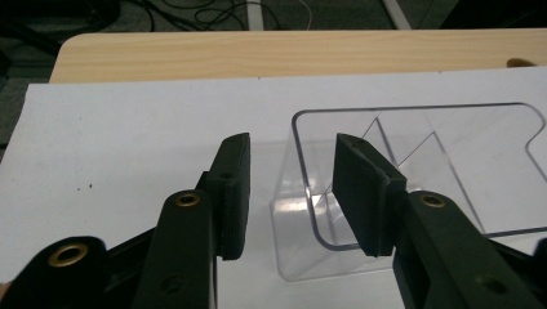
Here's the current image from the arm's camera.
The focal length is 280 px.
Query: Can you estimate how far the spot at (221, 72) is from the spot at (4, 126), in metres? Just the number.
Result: 1.112
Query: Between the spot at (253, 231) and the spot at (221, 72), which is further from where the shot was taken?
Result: spot at (221, 72)
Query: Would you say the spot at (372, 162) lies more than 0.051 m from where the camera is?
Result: yes
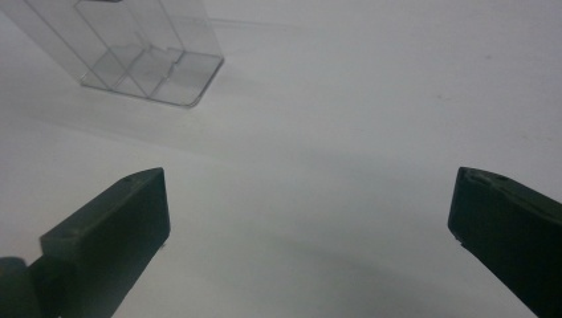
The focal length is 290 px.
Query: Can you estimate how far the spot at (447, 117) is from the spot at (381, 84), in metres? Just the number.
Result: 0.048
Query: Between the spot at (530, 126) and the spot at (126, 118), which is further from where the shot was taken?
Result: spot at (126, 118)
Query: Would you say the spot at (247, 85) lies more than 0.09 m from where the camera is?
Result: yes
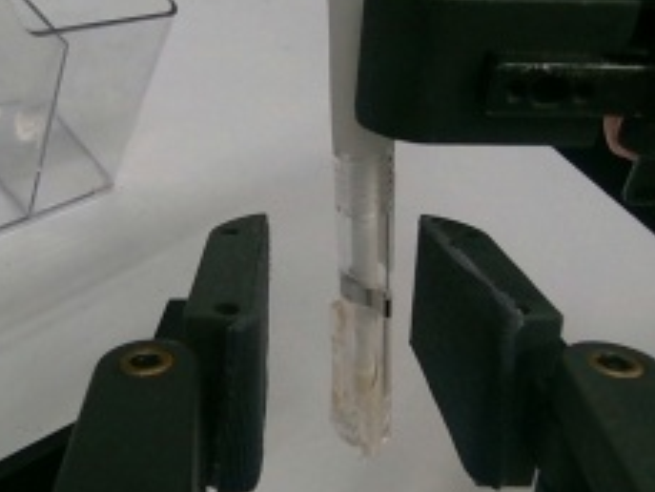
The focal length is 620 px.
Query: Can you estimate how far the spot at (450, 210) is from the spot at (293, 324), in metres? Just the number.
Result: 0.148
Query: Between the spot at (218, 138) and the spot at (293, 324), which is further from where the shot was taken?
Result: spot at (218, 138)
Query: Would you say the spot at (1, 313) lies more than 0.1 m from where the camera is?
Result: yes
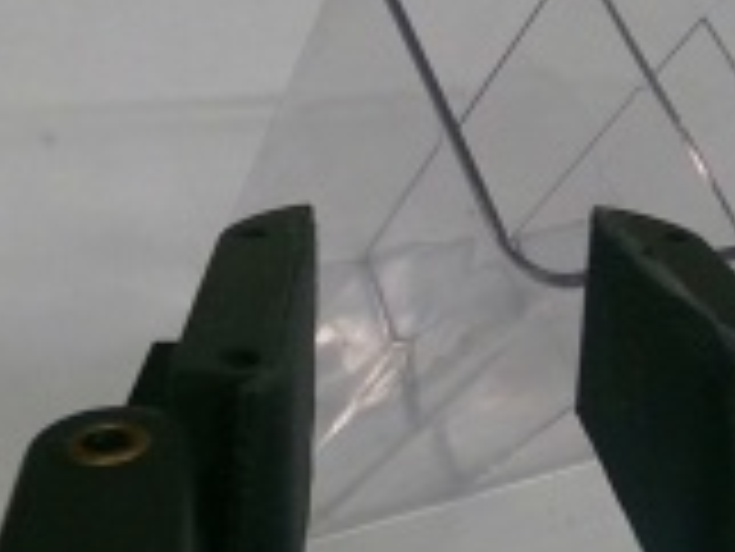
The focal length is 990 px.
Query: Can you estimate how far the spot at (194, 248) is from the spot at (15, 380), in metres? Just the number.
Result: 0.049
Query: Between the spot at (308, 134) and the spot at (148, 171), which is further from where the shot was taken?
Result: spot at (148, 171)
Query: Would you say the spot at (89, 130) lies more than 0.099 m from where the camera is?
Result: yes
